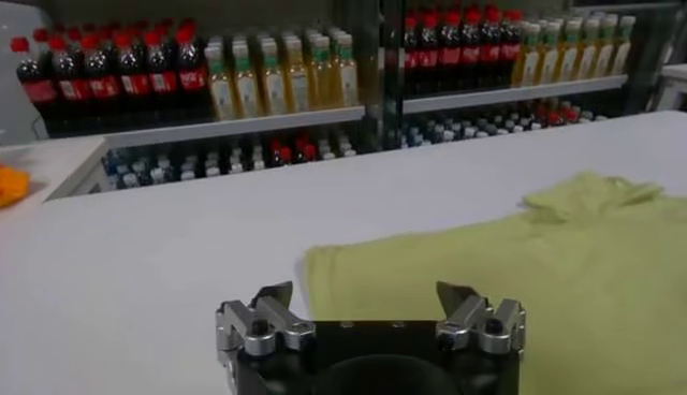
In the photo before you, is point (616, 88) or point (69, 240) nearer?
point (69, 240)

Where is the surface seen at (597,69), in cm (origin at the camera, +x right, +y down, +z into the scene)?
(87.3, -45.8, 121.5)

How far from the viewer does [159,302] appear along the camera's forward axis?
330mm

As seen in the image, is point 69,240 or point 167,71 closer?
point 69,240

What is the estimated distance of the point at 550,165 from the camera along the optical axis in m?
0.544

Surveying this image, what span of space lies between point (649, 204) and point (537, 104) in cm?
106.4

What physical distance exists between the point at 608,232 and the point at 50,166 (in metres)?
0.845

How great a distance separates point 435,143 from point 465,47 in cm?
31.4

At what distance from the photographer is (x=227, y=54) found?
0.976m

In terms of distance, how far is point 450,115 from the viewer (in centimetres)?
133.9

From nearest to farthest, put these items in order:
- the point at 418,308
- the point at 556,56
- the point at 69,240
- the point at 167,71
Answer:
the point at 418,308
the point at 69,240
the point at 167,71
the point at 556,56

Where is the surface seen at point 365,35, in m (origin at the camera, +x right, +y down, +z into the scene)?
(0.051, -0.449, 0.958)

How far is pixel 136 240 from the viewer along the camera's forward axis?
412 mm

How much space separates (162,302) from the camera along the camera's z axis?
1.082 ft

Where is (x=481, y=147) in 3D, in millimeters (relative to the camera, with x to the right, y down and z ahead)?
(232, -92, 605)

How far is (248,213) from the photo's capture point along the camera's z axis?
458mm

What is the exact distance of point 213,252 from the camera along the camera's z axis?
1.280ft

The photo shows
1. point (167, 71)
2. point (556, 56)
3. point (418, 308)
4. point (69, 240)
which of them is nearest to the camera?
point (418, 308)

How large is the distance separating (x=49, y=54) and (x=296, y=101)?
23.41 inches

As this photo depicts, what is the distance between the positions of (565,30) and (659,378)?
48.08 inches

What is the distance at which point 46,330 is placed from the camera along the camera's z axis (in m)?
0.305

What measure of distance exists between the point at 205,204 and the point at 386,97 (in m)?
0.652

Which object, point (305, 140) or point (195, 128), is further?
point (305, 140)
